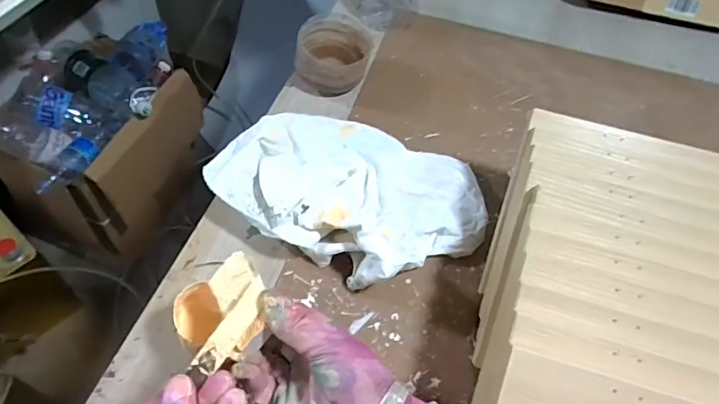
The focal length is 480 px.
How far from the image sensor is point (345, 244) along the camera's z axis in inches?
19.09

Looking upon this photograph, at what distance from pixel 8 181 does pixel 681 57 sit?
1523 millimetres

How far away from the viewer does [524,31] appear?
0.863 m

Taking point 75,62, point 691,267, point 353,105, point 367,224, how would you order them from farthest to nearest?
point 75,62, point 353,105, point 367,224, point 691,267

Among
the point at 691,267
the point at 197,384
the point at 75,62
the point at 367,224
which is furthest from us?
the point at 75,62

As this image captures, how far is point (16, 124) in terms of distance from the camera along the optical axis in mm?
1107

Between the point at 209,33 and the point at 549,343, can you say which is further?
the point at 209,33

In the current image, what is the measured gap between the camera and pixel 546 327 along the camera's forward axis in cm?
35.5

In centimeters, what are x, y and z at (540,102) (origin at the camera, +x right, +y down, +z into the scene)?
(26.9, -14.8, 71.9)

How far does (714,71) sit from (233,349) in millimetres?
964

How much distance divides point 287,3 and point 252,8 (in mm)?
168

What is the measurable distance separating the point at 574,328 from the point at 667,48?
0.744 metres

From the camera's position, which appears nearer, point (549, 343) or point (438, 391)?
point (549, 343)

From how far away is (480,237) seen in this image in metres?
0.537

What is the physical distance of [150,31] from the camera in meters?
1.231

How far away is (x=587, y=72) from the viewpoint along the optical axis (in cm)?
73.4

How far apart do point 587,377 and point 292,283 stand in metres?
0.277

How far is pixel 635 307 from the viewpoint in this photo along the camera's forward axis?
373 millimetres

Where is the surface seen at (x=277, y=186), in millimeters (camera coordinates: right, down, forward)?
(-94, -17, 545)

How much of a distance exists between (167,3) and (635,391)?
5.867ft

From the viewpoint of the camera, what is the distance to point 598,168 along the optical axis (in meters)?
0.455

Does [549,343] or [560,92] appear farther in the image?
[560,92]

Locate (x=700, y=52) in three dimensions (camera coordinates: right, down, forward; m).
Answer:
(0.603, -0.265, 0.863)
